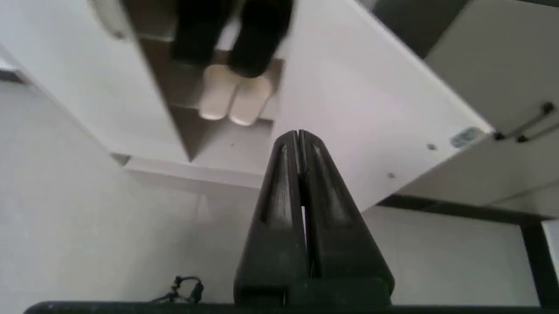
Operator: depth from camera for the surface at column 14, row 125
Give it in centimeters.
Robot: 109.3 centimeters
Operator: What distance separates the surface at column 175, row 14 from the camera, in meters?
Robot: 0.575 meters
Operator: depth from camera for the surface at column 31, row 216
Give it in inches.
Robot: 38.8 inches
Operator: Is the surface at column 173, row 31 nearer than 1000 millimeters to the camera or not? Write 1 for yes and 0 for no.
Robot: 1
